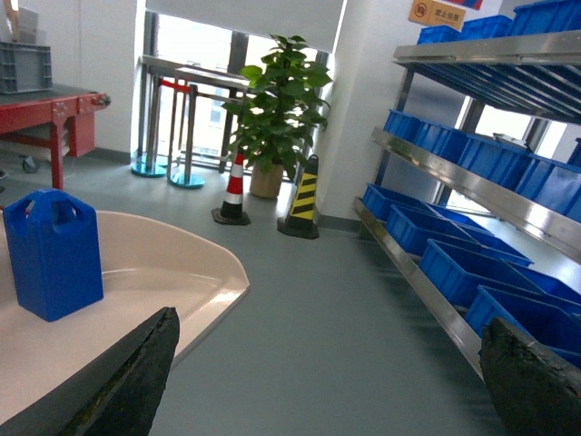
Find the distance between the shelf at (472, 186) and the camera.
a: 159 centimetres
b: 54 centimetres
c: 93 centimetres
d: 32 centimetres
a
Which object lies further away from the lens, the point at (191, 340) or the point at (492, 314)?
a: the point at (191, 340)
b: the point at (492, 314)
b
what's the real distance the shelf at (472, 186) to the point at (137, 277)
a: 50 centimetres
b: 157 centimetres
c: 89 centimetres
b
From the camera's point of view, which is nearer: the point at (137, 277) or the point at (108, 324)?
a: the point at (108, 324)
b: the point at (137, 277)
a
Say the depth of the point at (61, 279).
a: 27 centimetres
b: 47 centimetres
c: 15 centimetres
a
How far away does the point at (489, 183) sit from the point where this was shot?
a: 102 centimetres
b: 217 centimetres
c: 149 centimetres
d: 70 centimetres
c
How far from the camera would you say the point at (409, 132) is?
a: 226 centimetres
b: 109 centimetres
a
